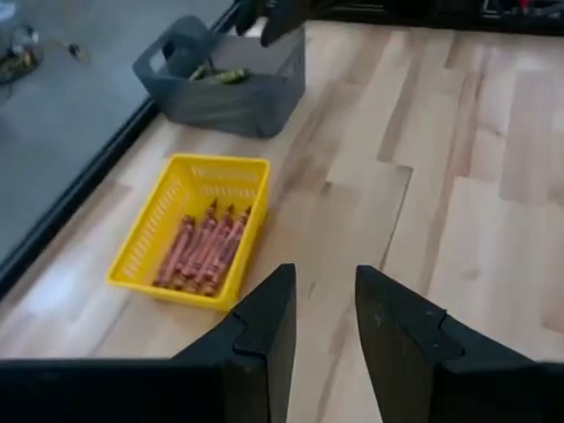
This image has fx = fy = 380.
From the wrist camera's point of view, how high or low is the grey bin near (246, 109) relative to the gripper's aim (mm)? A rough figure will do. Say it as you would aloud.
up nineteen millimetres
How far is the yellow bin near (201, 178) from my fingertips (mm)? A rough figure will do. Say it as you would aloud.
three hundred twenty-eight millimetres
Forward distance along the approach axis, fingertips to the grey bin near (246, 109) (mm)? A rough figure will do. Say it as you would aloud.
three hundred sixty millimetres
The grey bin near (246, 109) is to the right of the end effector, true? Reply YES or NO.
NO
